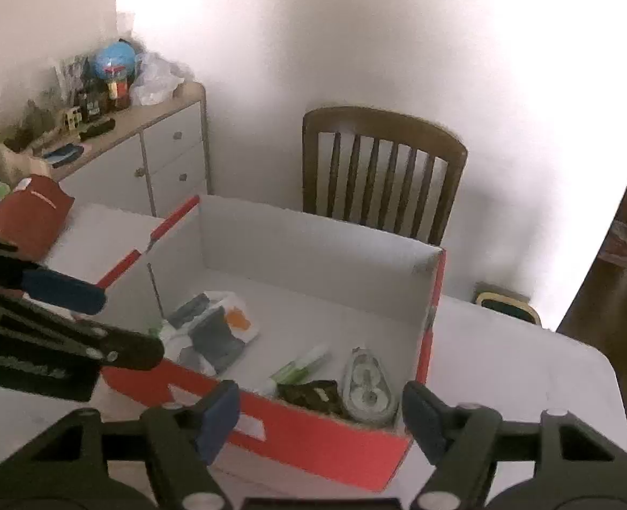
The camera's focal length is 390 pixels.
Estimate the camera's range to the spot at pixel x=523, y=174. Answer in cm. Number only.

99.9

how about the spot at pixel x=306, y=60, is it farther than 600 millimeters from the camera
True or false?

true

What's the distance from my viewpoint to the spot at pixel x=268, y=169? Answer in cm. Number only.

125.9

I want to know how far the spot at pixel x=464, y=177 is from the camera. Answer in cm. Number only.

107.1

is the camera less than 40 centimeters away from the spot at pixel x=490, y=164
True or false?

false

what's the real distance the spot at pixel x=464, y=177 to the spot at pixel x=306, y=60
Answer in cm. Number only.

55.3

